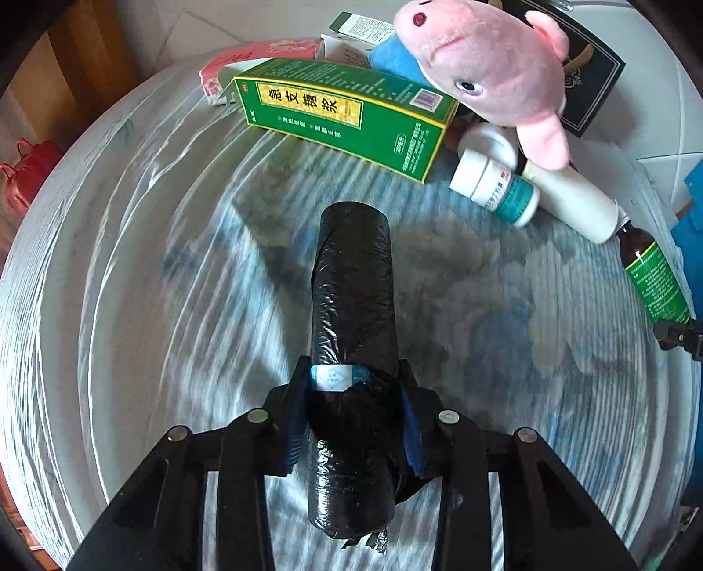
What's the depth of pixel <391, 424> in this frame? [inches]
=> Roughly 3.5 in
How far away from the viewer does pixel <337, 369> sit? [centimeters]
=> Roughly 9.5 cm
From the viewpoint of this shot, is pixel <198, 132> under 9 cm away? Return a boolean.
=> False
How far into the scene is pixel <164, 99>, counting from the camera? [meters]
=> Roughly 0.221 m
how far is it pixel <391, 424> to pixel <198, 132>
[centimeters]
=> Roughly 26.7 cm
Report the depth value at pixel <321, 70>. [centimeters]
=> Roughly 14.5 cm
